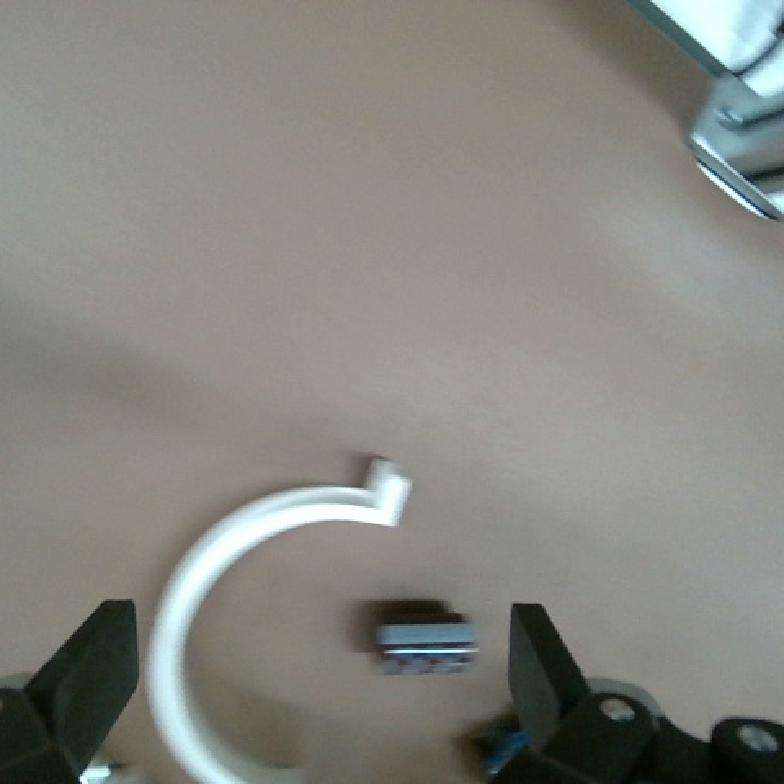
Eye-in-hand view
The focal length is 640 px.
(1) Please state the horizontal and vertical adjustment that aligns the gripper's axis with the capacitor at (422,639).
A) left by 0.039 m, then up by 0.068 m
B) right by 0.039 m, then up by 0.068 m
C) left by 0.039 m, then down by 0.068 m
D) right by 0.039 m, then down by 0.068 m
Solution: D
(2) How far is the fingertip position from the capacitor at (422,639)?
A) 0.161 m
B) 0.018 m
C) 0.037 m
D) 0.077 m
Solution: A
